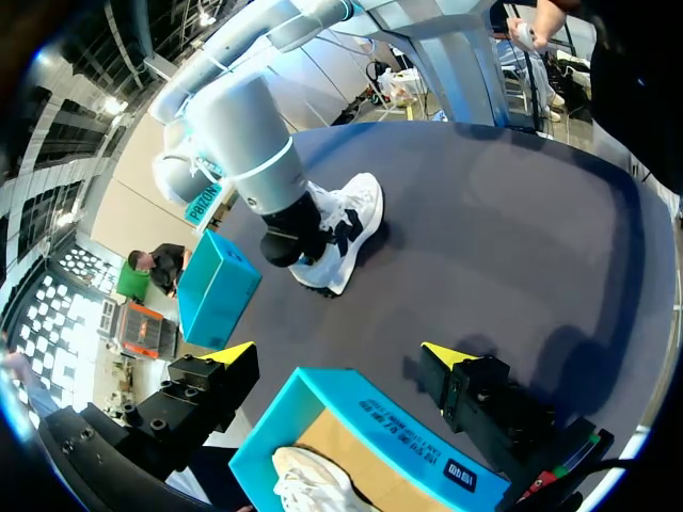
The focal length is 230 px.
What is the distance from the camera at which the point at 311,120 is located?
2.197m

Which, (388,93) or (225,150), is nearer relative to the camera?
(225,150)

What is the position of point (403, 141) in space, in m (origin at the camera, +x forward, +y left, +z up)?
(0.544, -0.179, 0.333)

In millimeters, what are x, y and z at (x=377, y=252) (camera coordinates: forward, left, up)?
(454, -77, 19)

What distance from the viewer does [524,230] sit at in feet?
0.948

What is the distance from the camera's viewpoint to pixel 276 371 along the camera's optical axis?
0.475 m

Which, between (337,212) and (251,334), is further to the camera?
(251,334)

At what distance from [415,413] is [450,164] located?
0.496m

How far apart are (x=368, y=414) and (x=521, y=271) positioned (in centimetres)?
31.2

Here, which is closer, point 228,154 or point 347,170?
point 228,154

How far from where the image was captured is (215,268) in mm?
883

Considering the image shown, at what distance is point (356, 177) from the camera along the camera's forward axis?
19.48 inches

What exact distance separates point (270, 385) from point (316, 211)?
1.361 feet

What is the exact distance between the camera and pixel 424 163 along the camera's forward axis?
47.5 cm

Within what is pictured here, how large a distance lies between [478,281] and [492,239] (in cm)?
8.0

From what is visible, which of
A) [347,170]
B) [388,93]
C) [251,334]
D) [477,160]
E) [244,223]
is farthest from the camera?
[388,93]

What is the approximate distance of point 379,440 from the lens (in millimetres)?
189

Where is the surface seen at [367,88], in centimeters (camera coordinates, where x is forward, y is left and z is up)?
(235.8, -37.8, 233.4)

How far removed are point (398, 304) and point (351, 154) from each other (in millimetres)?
503

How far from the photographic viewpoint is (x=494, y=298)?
0.288 meters

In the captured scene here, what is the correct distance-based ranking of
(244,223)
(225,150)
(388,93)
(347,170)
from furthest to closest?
(388,93) → (244,223) → (347,170) → (225,150)

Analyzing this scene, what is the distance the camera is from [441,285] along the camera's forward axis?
351 mm

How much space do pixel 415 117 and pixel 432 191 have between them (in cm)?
188.4
